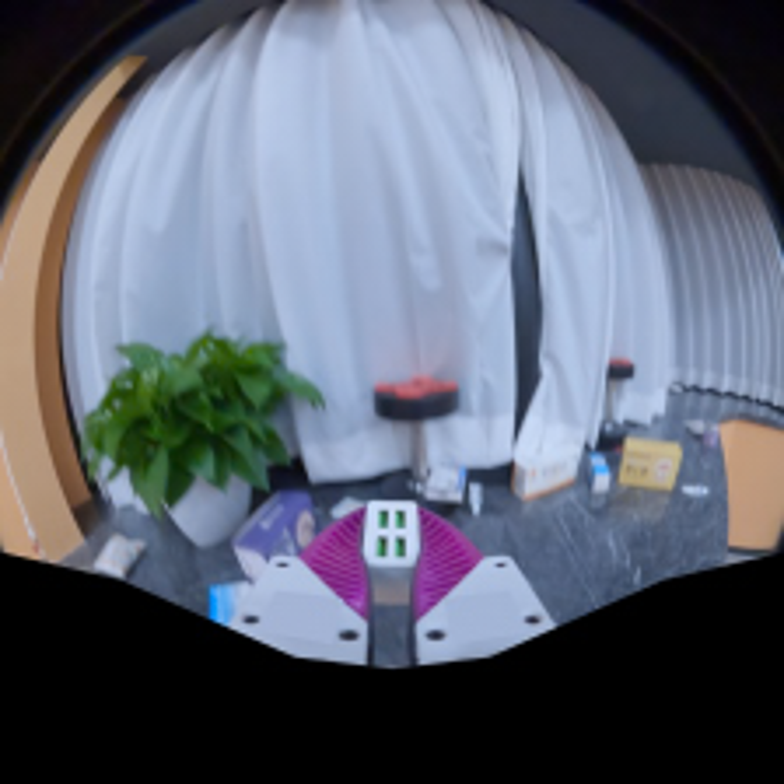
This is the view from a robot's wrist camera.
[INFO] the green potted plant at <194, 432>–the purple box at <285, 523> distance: 20.1 cm
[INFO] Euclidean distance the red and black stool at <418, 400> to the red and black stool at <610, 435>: 69.6 cm
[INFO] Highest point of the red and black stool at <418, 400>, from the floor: 26.5 cm
